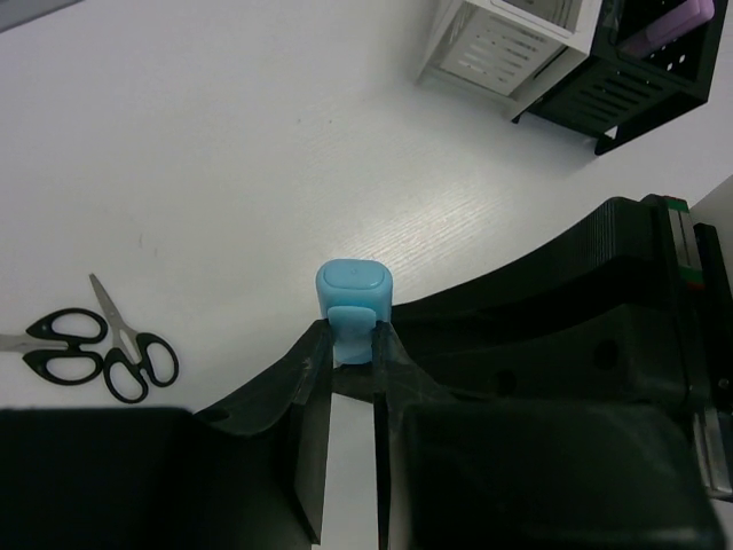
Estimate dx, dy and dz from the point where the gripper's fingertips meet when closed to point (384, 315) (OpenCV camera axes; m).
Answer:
(0.010, -0.006, -0.009)

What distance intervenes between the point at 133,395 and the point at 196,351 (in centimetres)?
6.3

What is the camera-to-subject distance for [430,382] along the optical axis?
0.303 feet

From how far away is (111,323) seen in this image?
38.1 cm

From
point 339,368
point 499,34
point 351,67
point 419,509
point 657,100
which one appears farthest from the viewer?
point 351,67

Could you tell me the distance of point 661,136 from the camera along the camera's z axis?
49.6 centimetres

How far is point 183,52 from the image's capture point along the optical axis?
0.410 metres

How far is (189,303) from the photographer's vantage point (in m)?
0.395

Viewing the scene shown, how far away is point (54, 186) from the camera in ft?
1.254

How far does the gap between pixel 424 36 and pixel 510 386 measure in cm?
43.1

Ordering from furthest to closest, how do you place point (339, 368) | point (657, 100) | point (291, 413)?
point (657, 100) → point (339, 368) → point (291, 413)

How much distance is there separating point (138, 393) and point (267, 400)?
1.173 feet

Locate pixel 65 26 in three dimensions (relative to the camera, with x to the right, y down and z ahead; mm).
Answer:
(-270, -226, 393)

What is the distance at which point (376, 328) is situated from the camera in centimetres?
13.5

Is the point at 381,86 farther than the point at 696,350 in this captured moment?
Yes

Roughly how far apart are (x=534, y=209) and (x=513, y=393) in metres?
0.376

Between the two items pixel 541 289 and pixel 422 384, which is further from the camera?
pixel 541 289

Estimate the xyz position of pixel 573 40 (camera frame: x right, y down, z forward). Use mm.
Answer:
(154, -182, 336)

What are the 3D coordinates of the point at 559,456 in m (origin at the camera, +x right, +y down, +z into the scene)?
(0.014, 0.013, 0.032)

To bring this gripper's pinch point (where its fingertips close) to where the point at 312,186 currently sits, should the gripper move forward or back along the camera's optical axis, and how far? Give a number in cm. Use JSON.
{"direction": "forward", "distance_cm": 27.3}

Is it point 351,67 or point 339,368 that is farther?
point 351,67

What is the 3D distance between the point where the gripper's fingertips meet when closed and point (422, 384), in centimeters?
6.2

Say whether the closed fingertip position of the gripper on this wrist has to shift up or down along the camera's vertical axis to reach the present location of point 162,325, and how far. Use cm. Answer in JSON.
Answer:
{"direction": "down", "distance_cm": 2.3}

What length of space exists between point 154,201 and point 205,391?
0.574ft

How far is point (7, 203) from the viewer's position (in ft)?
1.230

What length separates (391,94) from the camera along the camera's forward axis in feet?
1.454

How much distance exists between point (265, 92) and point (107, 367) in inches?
11.18
